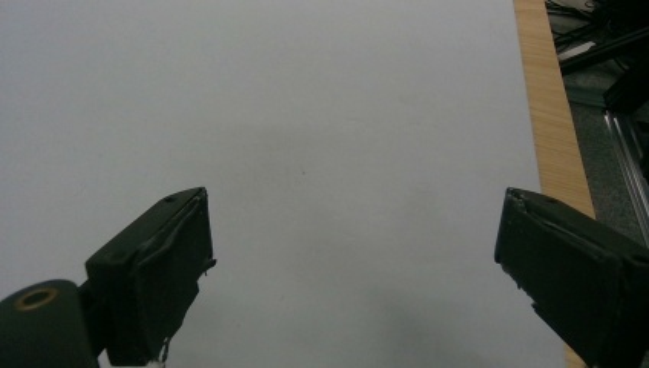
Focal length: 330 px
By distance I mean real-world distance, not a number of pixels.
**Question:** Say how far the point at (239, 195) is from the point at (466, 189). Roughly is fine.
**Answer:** 11 cm

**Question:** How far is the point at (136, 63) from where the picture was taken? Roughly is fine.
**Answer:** 21 cm

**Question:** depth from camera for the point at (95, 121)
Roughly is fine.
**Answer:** 18 cm

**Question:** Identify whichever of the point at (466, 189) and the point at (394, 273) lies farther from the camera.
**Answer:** the point at (466, 189)

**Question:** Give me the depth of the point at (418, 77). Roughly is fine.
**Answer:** 21 cm

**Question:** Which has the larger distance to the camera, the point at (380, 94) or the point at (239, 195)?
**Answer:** the point at (380, 94)

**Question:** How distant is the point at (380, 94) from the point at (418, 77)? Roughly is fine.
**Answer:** 3 cm

